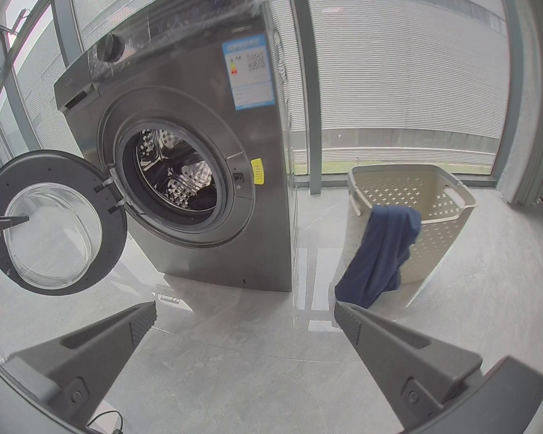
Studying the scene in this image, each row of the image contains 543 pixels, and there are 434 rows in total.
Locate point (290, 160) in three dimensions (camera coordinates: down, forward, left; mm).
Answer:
(-117, 385, -40)

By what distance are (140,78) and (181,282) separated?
28.83 inches

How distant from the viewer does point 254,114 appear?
287 millimetres

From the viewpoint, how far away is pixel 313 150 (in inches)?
37.02

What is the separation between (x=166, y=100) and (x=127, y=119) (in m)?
0.12

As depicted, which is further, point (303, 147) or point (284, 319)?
point (303, 147)

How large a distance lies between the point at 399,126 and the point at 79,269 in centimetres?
156.9

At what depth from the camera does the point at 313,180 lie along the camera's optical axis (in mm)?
1053

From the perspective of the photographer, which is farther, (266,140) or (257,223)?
(257,223)

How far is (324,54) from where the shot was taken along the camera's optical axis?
0.75 metres

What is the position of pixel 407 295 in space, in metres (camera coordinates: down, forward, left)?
(0.275, 0.587, -0.486)

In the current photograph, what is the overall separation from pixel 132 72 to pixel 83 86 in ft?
0.52

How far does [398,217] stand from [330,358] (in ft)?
1.40

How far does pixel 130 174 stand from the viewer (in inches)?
17.11

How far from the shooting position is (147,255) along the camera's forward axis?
0.67 m

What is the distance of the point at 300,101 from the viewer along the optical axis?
34.45 inches

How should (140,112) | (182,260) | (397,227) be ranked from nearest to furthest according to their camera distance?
(140,112)
(397,227)
(182,260)

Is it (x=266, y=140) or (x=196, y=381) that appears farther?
(x=196, y=381)

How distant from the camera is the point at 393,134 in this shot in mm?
974

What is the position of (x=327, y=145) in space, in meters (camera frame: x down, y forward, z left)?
(-0.410, 1.064, -0.332)

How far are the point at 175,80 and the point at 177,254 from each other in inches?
21.16

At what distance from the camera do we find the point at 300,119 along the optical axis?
93.9 cm

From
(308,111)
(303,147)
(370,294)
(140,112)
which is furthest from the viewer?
(303,147)
